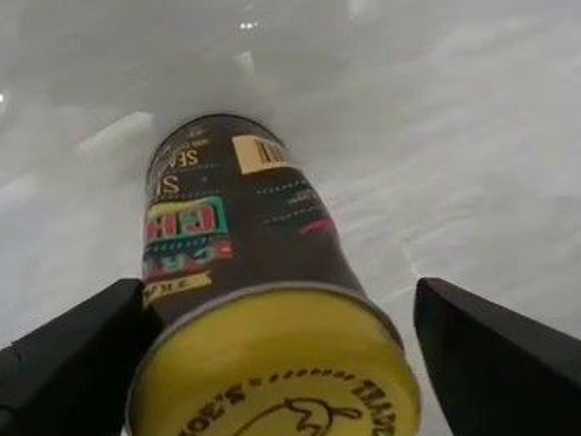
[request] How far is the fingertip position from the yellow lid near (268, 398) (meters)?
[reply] Around 0.030 m to the yellow lid near (268, 398).
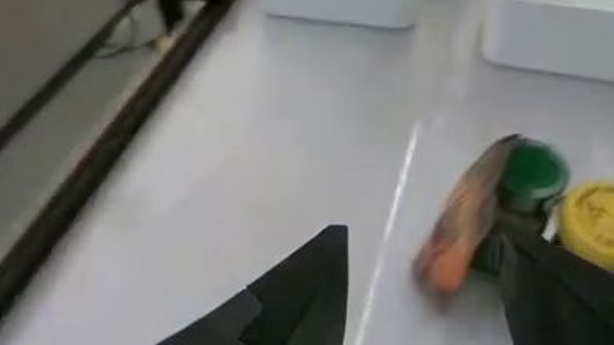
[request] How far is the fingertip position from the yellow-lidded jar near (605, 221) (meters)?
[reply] Around 0.185 m to the yellow-lidded jar near (605, 221).
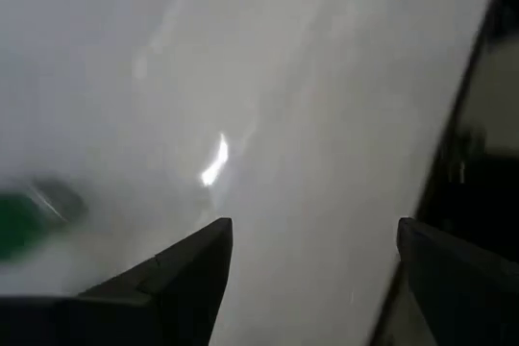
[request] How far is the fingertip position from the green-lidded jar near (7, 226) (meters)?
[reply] Around 0.180 m to the green-lidded jar near (7, 226).
